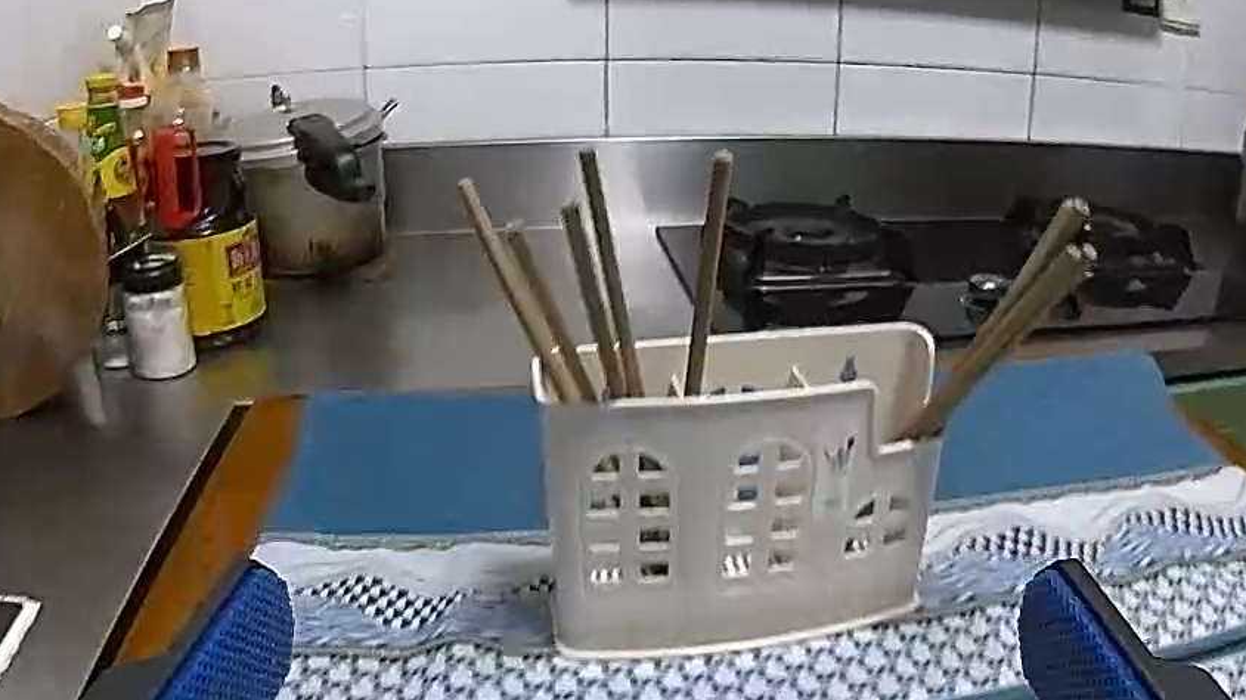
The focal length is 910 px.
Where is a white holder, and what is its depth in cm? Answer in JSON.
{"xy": [763, 505], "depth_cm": 40.4}
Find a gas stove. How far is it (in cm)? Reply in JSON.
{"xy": [796, 266], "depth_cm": 101.2}
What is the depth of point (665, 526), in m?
0.402
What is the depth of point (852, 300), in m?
0.983
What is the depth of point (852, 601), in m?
0.442
